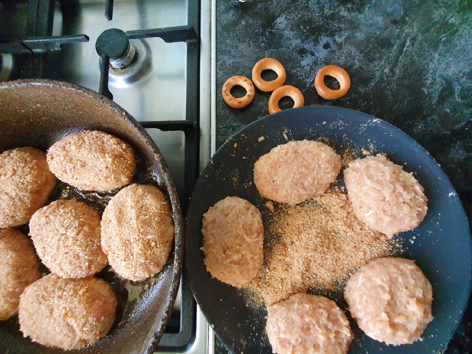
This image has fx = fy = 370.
the ground meat patty at (66, 311) camera depth - 13.7 in
foreground pick, the black burner cap vs the surface at (412, 64) - The black burner cap
depth at the surface at (227, 51) - 18.8 in
the bagel ring at (283, 93) depth from viewpoint - 17.9 in
